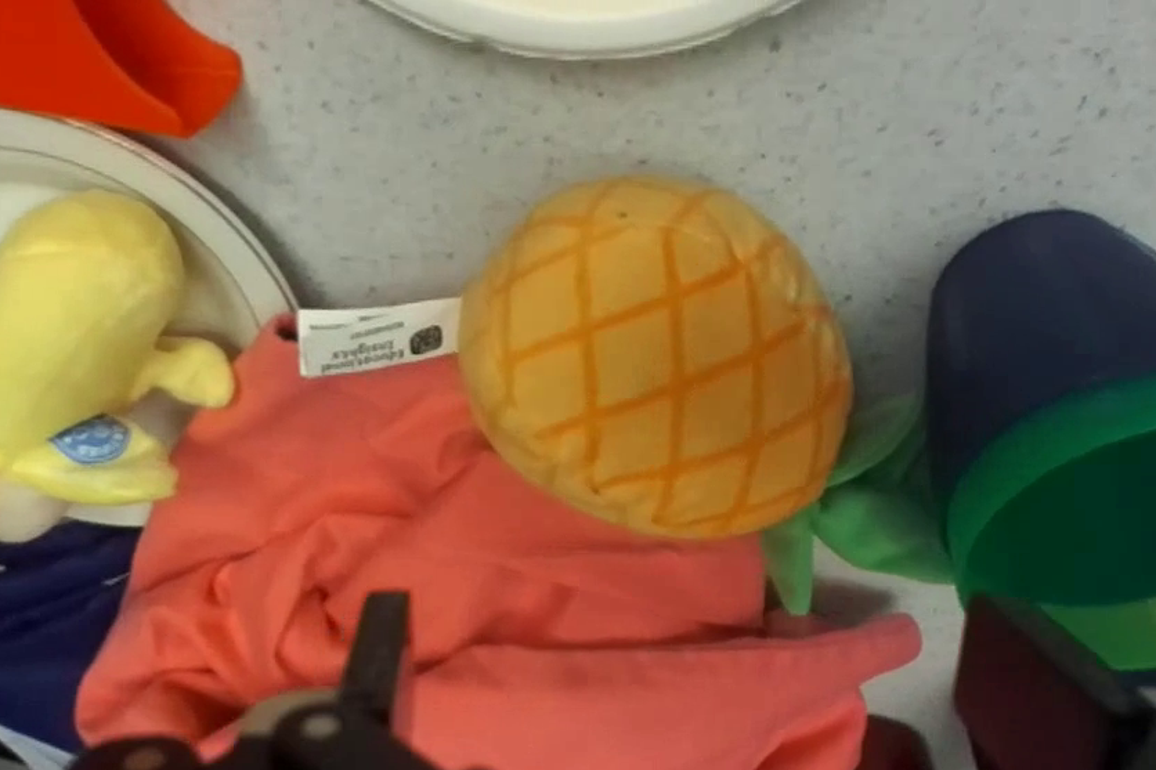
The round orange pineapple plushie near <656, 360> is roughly 9.4 cm across.
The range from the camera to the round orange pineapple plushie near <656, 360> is 22.4 cm.
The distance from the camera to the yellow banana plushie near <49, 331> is 24.9 cm.
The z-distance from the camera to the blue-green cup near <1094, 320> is 21.7 cm.
